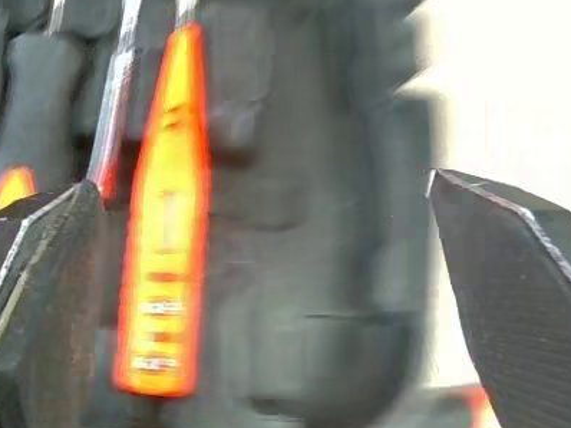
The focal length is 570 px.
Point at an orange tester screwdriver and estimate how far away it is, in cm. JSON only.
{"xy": [170, 206], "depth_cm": 15.9}
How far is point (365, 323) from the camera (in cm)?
15.8
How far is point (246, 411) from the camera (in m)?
0.15
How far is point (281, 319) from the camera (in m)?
0.16
